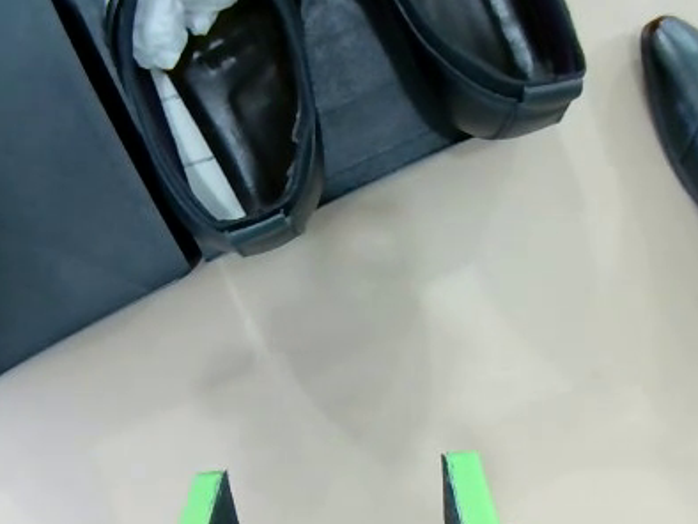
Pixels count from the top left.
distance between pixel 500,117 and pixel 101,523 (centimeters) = 35
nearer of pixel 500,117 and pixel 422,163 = pixel 500,117
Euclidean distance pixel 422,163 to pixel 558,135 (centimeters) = 9
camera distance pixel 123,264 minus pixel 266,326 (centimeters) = -6
